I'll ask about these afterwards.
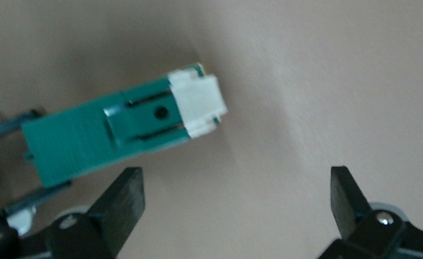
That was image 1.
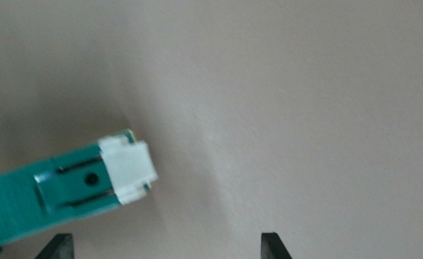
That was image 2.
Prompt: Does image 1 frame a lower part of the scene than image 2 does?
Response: yes

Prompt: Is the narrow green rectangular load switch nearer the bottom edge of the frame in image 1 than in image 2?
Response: no

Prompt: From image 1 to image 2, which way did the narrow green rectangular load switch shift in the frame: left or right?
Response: left

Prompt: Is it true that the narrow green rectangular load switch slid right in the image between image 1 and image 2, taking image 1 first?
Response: no

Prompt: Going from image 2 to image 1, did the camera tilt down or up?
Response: down

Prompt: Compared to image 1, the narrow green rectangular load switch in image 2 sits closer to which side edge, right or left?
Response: left

